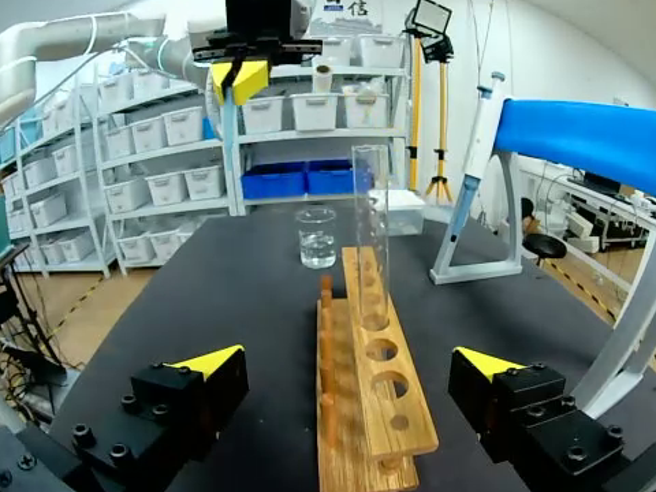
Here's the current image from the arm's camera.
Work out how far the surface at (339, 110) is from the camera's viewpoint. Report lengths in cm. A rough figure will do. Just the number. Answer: 174
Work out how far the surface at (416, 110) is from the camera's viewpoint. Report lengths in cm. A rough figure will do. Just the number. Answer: 160
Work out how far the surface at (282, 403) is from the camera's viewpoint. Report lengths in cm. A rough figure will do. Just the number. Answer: 23
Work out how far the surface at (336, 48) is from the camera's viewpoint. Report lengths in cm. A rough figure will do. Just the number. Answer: 154
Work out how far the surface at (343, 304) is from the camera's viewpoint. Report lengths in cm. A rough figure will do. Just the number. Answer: 35
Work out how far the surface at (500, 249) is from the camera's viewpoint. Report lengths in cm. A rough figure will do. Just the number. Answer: 49
